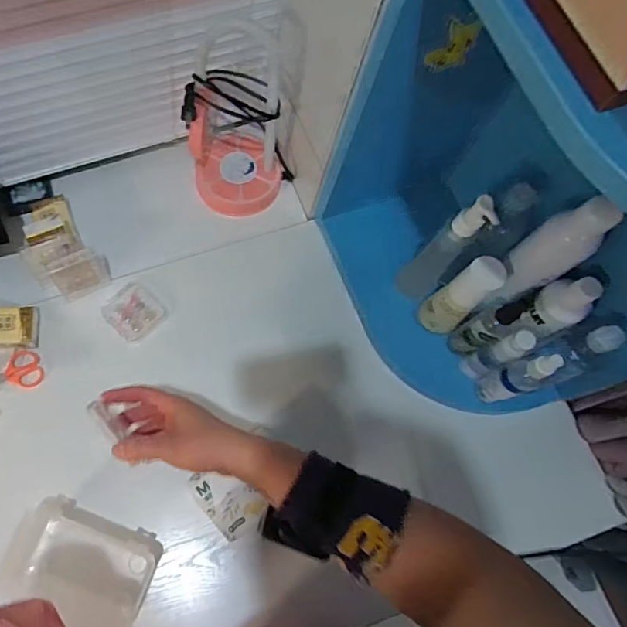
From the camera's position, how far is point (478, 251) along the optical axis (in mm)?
649

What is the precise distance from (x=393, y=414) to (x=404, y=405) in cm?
2.0

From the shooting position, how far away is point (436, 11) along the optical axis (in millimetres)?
520

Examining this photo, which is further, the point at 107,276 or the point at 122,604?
the point at 107,276

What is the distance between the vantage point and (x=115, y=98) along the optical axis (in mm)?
663

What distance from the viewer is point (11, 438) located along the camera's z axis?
0.574 m

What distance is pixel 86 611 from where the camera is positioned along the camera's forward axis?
0.500 m

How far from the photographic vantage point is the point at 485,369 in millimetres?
666

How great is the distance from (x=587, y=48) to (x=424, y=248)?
0.321 meters

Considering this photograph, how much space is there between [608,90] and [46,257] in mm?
612

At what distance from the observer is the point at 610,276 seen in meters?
0.597

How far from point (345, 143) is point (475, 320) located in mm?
271

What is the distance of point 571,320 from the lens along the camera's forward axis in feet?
2.035

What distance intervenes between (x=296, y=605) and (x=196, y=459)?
0.331 m

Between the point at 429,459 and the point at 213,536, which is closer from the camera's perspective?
the point at 213,536

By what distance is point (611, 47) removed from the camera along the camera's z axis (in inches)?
13.71

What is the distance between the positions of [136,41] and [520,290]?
0.550m

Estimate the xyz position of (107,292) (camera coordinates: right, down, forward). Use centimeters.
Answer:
(-29.6, -2.8, 66.4)

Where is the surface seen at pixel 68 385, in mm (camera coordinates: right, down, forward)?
(-338, 100, 617)

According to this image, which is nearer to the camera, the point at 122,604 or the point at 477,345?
the point at 122,604

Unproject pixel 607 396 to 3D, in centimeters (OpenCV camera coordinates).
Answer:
(35.0, 11.0, 67.3)

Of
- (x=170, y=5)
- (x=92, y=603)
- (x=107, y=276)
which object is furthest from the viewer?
(x=107, y=276)

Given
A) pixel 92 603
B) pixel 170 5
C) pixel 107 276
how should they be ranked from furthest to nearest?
pixel 107 276 → pixel 170 5 → pixel 92 603
